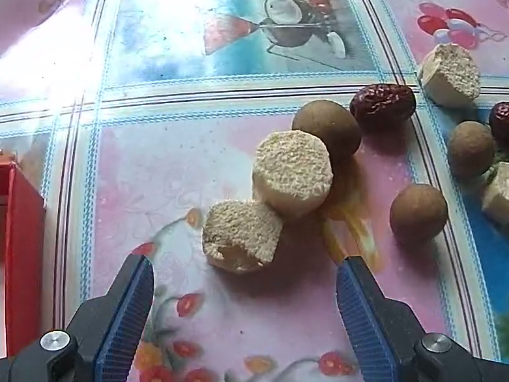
If the robot picked up the red tray at [24, 200], which horizontal direction would it need to carry it to reach the pale cut chunk? Right.
Does the width of the pale cut chunk exceed 4 centimeters? Write 1 for yes and 0 for no. 0
